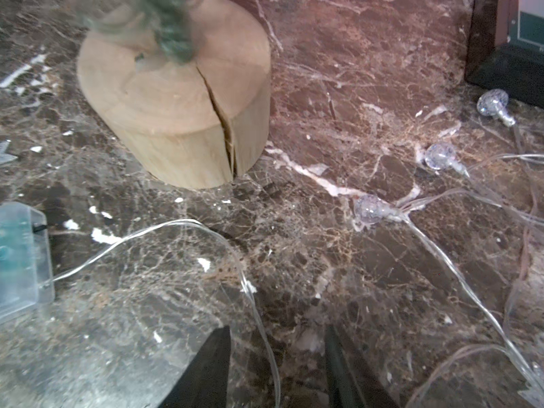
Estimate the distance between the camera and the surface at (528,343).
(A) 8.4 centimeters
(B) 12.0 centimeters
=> (B) 12.0 centimeters
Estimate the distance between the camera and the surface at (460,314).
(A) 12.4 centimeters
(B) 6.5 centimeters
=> (A) 12.4 centimeters
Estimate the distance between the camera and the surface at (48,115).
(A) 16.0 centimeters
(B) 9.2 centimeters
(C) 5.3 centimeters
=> (A) 16.0 centimeters
